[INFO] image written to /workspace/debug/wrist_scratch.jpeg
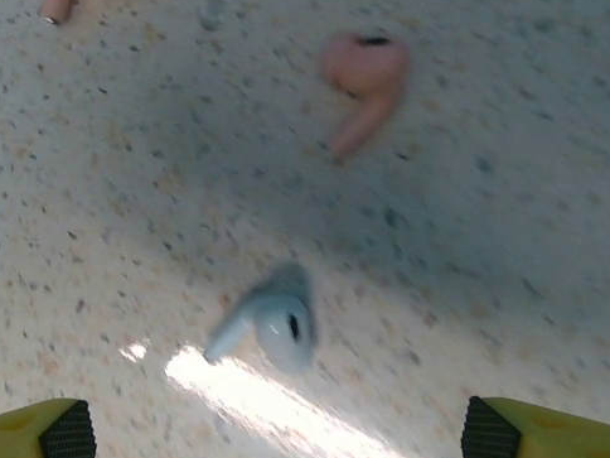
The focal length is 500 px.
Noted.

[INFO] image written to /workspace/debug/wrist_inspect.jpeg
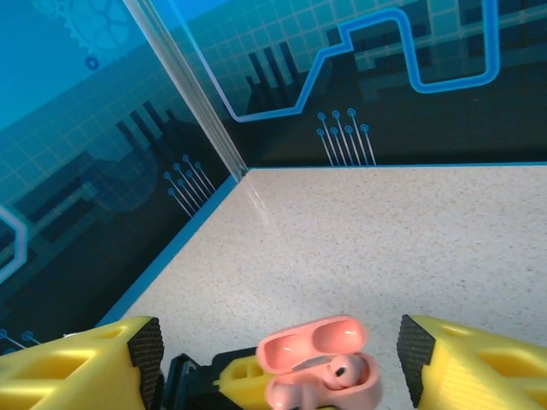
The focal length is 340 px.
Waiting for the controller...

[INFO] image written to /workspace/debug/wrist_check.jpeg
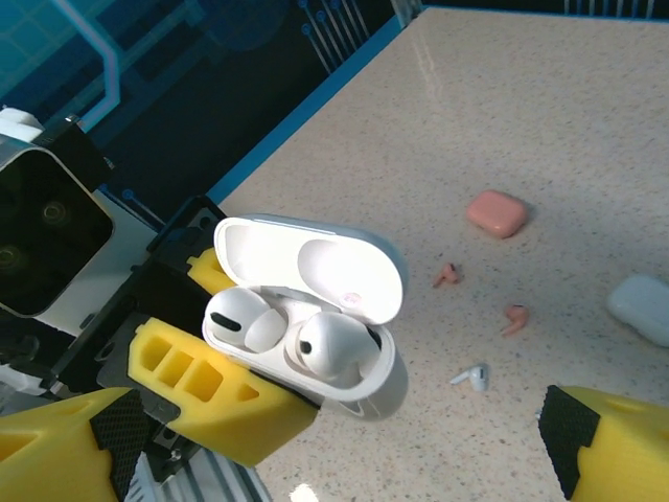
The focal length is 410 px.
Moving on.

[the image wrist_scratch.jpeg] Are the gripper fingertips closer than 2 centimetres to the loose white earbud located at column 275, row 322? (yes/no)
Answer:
No
